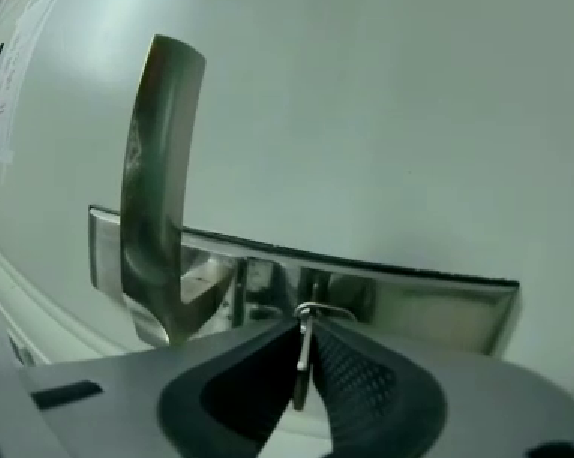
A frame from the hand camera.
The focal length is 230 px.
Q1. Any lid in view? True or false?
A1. false

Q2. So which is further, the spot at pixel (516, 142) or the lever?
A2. the spot at pixel (516, 142)

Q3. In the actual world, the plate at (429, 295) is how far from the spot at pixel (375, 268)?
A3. 3.5 cm

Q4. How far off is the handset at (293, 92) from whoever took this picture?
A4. I don't see the handset anywhere in the frame.

